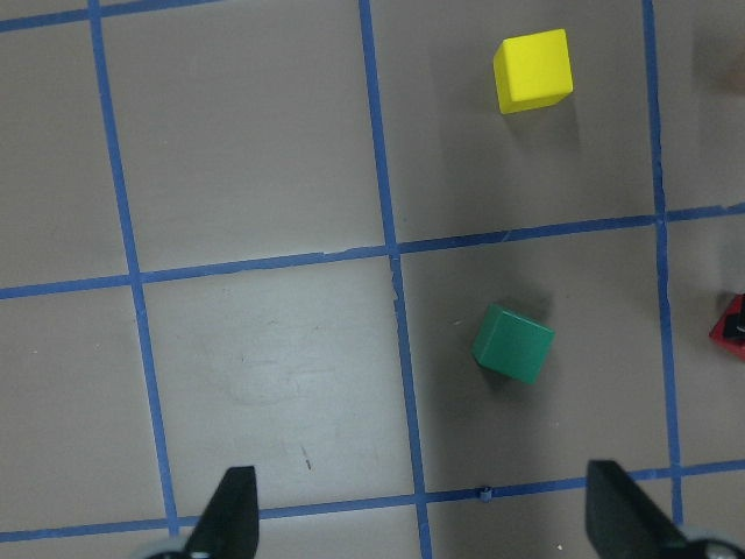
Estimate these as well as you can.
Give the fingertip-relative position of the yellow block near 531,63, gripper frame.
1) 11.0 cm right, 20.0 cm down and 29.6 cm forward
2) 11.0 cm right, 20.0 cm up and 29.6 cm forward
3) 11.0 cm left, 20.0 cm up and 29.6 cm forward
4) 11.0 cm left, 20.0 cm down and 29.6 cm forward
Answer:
2) 11.0 cm right, 20.0 cm up and 29.6 cm forward
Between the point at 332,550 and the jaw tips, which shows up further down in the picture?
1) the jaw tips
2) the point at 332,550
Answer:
2) the point at 332,550
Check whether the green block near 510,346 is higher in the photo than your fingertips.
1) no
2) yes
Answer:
2) yes
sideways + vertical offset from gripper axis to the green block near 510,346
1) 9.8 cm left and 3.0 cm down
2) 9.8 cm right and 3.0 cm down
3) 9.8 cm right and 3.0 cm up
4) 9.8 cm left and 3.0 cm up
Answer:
2) 9.8 cm right and 3.0 cm down
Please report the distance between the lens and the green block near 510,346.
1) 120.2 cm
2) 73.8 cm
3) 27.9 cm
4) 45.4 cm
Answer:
4) 45.4 cm
